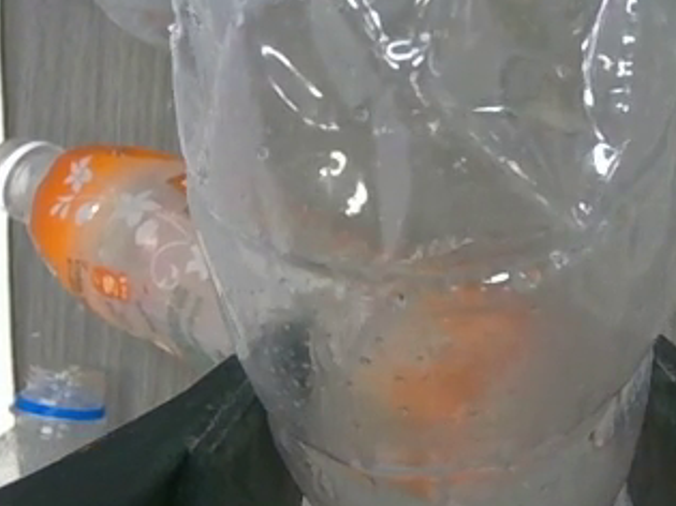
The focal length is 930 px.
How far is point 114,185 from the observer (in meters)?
0.31

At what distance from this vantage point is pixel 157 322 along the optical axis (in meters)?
0.30

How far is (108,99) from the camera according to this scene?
387 mm

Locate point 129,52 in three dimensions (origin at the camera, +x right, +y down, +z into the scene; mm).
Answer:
(-81, -80, 384)

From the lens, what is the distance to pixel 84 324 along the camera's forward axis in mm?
384

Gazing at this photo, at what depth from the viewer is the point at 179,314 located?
294mm

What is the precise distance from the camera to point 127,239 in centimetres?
30.2

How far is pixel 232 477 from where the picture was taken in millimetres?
104

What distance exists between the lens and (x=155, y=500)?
3.33 inches

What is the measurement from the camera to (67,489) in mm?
87

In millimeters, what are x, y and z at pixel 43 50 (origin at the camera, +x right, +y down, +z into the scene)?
(-120, -84, 403)
